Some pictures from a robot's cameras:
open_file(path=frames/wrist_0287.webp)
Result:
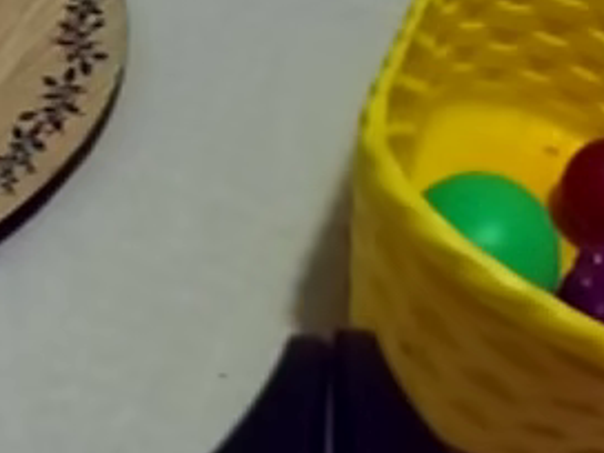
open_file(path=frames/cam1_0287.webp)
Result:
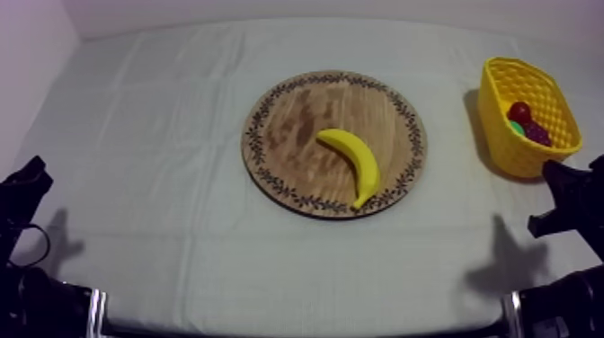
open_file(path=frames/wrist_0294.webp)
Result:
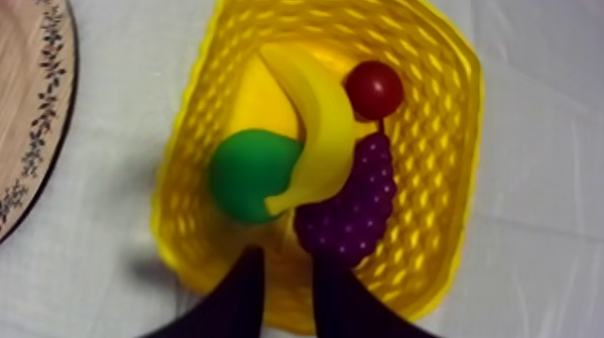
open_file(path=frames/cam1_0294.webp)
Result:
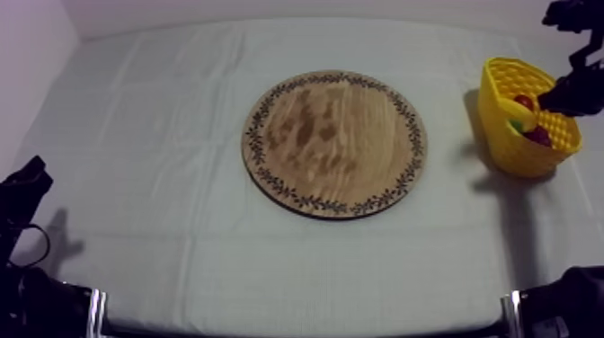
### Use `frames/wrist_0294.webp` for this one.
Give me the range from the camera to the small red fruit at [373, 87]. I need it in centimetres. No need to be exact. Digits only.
28

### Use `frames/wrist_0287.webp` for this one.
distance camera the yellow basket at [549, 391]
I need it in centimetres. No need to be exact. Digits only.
23

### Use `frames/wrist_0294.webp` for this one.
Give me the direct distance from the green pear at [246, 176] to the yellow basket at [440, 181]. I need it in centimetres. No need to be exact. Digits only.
13

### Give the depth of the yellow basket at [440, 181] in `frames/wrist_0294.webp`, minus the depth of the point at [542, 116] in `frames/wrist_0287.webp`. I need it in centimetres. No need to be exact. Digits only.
-15

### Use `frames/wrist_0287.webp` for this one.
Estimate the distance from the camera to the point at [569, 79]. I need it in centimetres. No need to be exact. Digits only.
40

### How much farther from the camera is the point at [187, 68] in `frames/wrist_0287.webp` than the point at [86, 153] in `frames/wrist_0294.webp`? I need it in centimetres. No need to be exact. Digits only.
12

